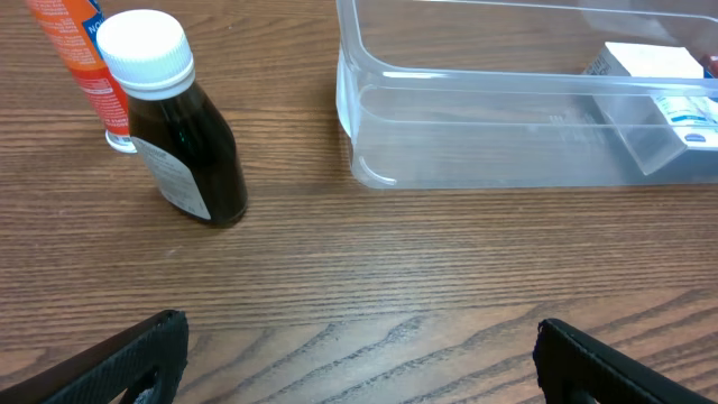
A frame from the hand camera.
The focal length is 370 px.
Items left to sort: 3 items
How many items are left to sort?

There are 3 items left to sort.

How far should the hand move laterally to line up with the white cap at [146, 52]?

7.5 cm left

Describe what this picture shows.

A dark bottle with a white lid and an orange tube stand on a wooden table beside a clear plastic bin holding a small box, with two black gripper fingers at the bottom edge.

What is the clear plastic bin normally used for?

It is normally used for storing and organising small items.

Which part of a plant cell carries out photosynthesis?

The chloroplast

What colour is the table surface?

Brown

